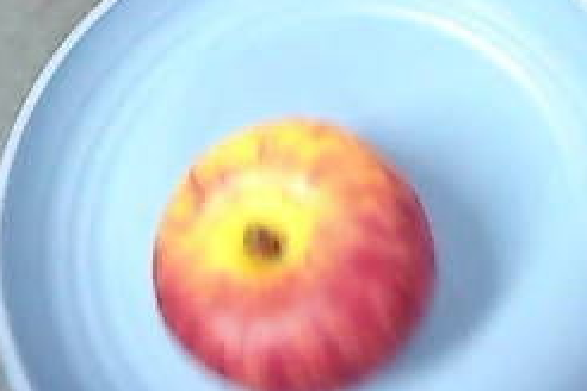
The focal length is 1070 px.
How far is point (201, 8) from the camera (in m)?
0.35
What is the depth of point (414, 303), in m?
0.26
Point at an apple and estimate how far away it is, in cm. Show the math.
Position in the image: (294, 249)
Edge pixels: (196, 164), (390, 358)
Apparent size = √((390 − 196)² + (358 − 164)²) = 274 px
Physical size ≈ 6.8 cm
Distance from the camera = focal length × physical size / apparent size = 1070 × 6.8 / 274 = 26.6 cm
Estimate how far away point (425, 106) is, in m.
0.34
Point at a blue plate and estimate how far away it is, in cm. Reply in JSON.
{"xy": [411, 29], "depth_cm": 35.0}
